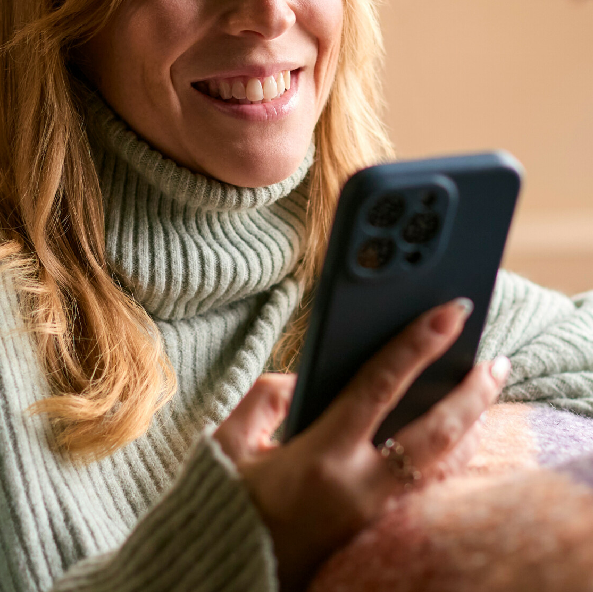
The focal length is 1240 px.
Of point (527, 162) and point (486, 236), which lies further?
point (527, 162)

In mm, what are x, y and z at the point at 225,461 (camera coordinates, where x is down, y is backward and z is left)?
(85, -656, 36)

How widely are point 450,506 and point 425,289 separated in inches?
5.1

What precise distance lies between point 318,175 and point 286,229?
0.33 feet

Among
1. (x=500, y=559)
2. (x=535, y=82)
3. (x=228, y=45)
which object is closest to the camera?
(x=500, y=559)

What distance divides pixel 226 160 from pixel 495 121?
145cm

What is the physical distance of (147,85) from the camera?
102cm

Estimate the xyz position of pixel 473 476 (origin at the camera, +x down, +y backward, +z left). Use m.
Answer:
(0.10, -0.66, -0.09)

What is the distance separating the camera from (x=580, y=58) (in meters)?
2.35

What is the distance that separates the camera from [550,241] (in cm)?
224

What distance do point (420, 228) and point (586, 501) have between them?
6.6 inches

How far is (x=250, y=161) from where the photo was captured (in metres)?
1.03

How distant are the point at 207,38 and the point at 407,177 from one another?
1.53 ft

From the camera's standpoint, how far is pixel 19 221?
104cm

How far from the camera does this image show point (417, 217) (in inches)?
24.2

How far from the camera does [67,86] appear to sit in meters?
1.05

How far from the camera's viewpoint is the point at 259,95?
3.39 ft

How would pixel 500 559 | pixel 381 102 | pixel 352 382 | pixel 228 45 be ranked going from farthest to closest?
pixel 381 102
pixel 228 45
pixel 352 382
pixel 500 559

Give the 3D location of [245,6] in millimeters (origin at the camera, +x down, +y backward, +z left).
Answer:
(-234, -995, 42)

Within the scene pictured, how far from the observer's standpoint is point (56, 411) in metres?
0.93

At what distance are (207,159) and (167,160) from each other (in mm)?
34

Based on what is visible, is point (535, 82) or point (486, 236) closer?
point (486, 236)

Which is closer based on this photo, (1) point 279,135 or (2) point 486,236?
(2) point 486,236
